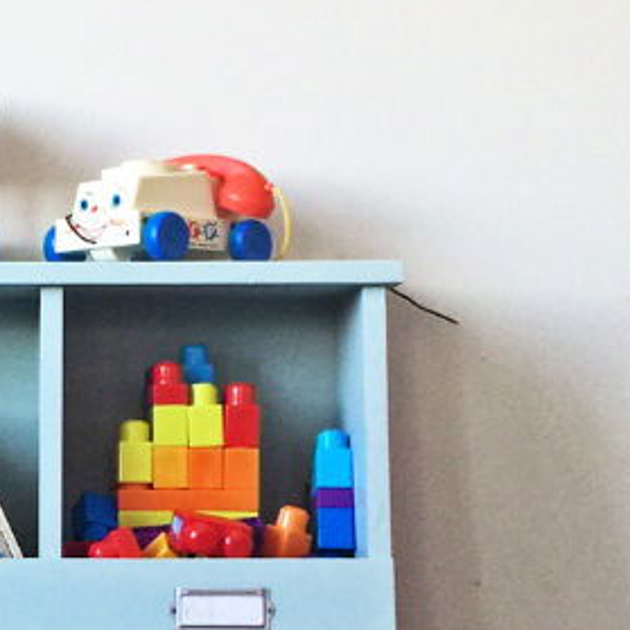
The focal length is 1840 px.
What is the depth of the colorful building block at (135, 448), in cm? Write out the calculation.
Opposite edges: (134, 419), (133, 485)
True size ≈ 7.0 cm
Size in the image = √((134 - 133)² + (485 - 419)²) = 66 px
Depth = focal length · true size / size in the image = 1840 · 7.0 / 66 = 195.2 cm
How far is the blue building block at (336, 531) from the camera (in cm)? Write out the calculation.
Opposite edges: (335, 506), (334, 557)
True size ≈ 5.2 cm
Size in the image = √((335 - 334)² + (557 - 506)²) = 51 px
Depth = focal length · true size / size in the image = 1840 · 5.2 / 51 = 187.6 cm
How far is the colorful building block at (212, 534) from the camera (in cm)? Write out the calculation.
Opposite edges: (170, 537), (255, 537)
True size ≈ 8.7 cm
Size in the image = 255 - 170 = 85 px
Depth = focal length · true size / size in the image = 1840 · 8.7 / 85 = 188.3 cm
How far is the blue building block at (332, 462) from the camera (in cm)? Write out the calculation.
Opposite edges: (333, 428), (332, 489)
True size ≈ 6.4 cm
Size in the image = √((333 - 332)² + (489 - 428)²) = 61 px
Depth = focal length · true size / size in the image = 1840 · 6.4 / 61 = 193.0 cm
